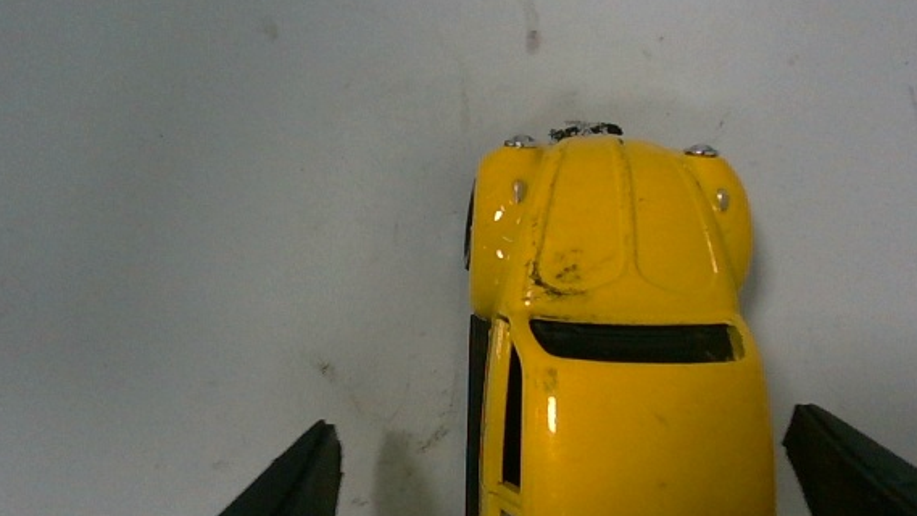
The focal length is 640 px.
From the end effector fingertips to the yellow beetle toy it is 1.8 cm.
